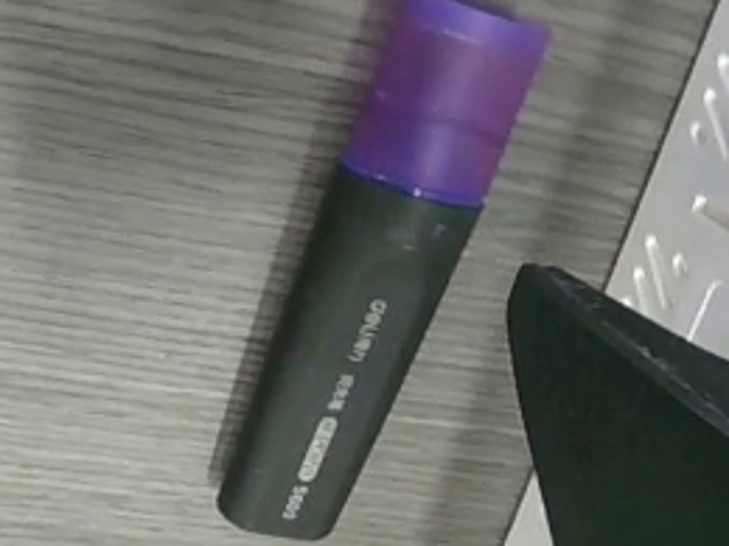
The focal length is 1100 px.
Check whether the width of the purple-capped highlighter is under 0.44 in. True or false?
false
